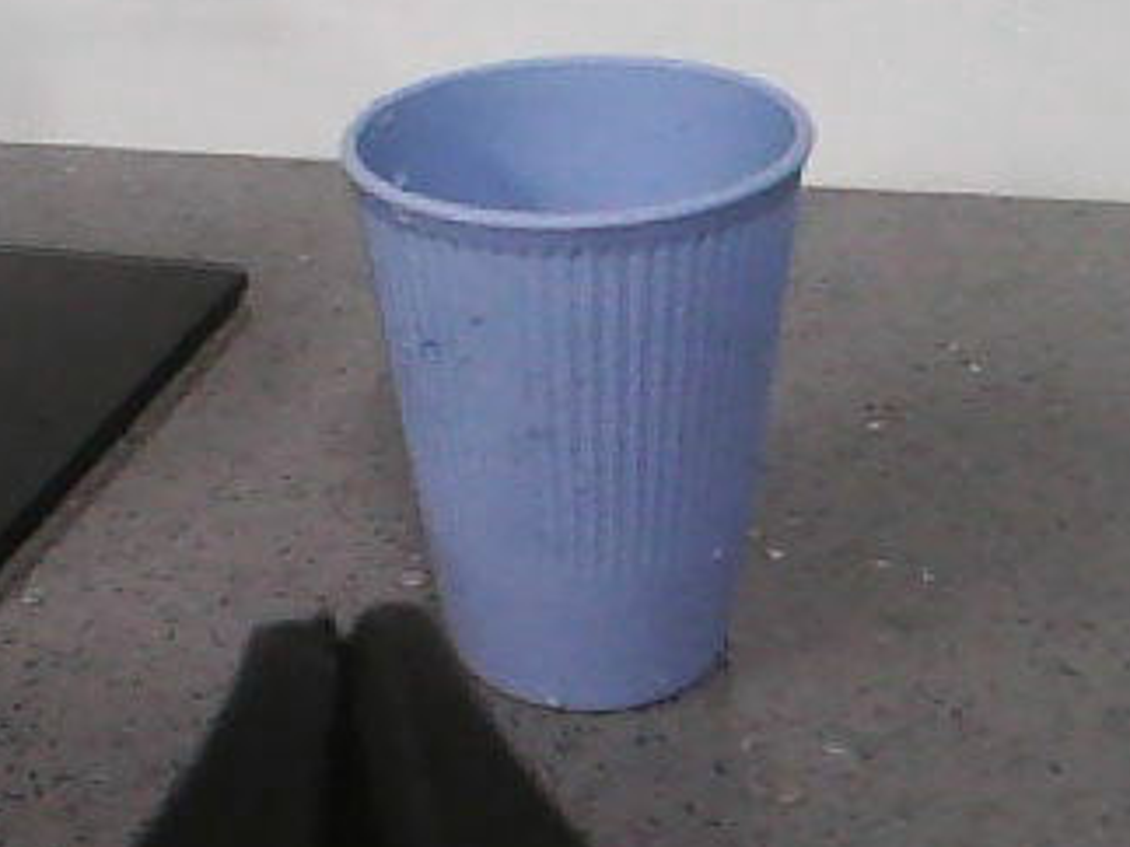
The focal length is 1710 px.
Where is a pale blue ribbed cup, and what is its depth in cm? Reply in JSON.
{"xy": [592, 337], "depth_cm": 27.5}
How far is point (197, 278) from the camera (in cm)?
49.6
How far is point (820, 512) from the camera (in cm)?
37.8
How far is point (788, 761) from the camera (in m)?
0.307
